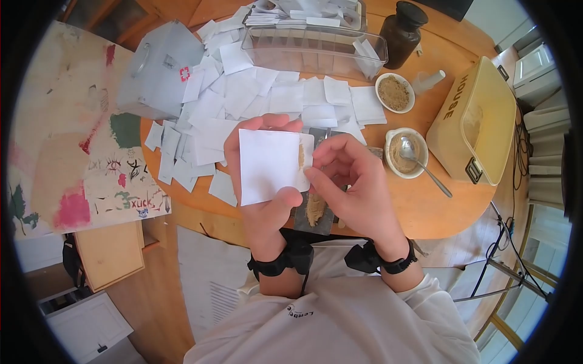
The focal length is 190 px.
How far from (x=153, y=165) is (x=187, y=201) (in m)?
0.169

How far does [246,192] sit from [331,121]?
0.801 ft

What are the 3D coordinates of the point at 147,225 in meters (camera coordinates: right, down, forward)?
(-1.212, 0.424, 1.201)

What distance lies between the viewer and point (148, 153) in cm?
43.2

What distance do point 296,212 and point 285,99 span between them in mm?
217

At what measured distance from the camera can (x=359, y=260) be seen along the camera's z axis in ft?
0.764

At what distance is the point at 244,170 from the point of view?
151 mm

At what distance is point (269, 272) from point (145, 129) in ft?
1.739

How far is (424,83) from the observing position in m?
0.268

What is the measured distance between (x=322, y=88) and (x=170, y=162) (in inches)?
15.94

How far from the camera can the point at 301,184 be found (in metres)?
0.211

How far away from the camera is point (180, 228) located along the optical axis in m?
1.129

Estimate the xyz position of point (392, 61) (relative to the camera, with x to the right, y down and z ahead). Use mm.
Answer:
(226, -255, 312)

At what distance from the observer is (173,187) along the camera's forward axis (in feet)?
1.373

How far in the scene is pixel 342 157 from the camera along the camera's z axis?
0.207m

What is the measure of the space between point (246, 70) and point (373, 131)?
301 millimetres

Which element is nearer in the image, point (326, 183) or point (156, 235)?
point (326, 183)

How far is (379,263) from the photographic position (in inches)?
8.87

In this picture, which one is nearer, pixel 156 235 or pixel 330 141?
pixel 330 141

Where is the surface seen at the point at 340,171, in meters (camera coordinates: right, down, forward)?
(0.060, -0.006, 0.221)
